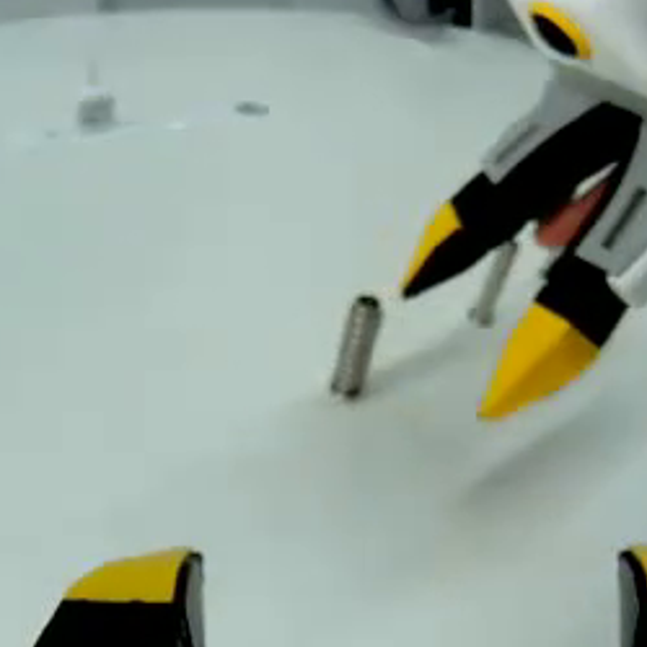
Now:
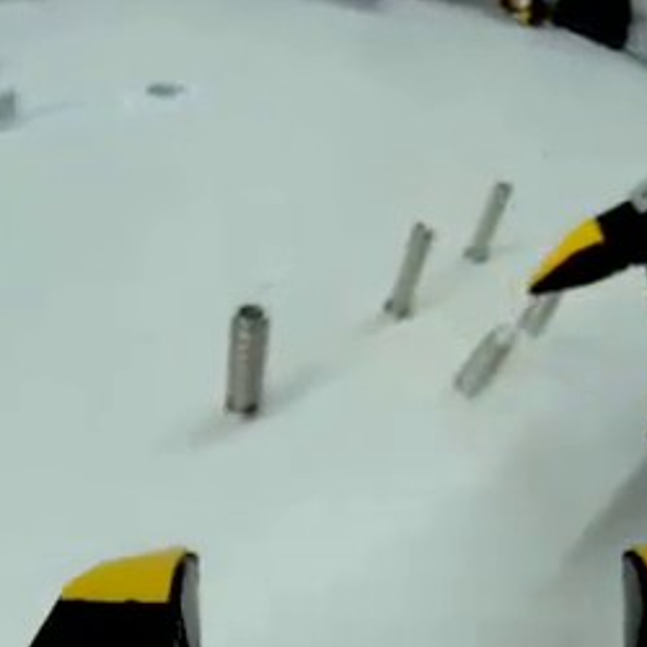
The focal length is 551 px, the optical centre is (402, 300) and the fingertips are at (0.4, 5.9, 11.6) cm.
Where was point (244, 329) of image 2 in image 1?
[361, 316]
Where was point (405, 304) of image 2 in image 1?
[486, 312]
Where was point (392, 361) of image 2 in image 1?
[473, 362]
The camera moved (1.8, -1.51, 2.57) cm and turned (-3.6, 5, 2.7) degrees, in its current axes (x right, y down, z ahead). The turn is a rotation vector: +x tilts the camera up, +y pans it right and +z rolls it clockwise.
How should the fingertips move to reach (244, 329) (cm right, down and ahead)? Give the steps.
Match in image 1: (361, 316)
Lens distortion: too large to triangulate
Depth by eye ≈ 20.0 cm
Right of the camera ≈ -5.9 cm
Down from the camera ≈ 1.1 cm
Offset = (right, down, depth) - fingertips = (-5.9, 1.1, 20.0) - (0.4, 5.9, 11.6) = (-6.3, -4.8, 8.4) cm
If I closed now, would that point be between the fingertips? no
